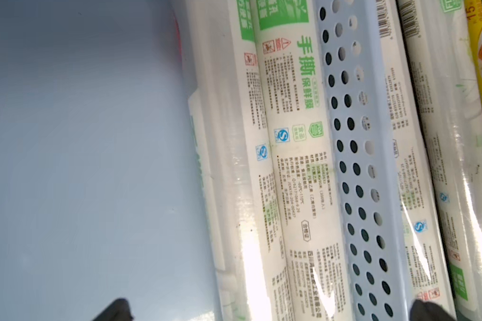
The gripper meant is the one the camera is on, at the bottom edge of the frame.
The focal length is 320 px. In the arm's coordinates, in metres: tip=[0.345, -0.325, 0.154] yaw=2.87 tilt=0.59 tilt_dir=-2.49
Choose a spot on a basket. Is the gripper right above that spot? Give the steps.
Basket: pixel (22, 120)
Spot straight below the gripper: (213, 230)
Gap right in the picture: about -0.102 m
Gap up in the picture: about 0.061 m
Picture right, in the arm's axes = (cos(yaw), sin(yaw)) = (cos(2.87), sin(2.87)) = (-0.963, 0.268)
Picture up, in the arm's axes = (-sin(yaw), cos(yaw)) = (-0.268, -0.963)
Move = gap right * picture right + gap up * picture up = -0.102 * (-0.963, 0.268) + 0.061 * (-0.268, -0.963) = (0.082, -0.086) m
Goal = tip + move = (0.345, -0.325) + (0.082, -0.086) = (0.427, -0.411) m
Distance to move = sqrt(0.082^2 + (-0.086)^2) = 0.119 m
Lined up (within 0.02 m)? 0.119 >= 0.02, so no
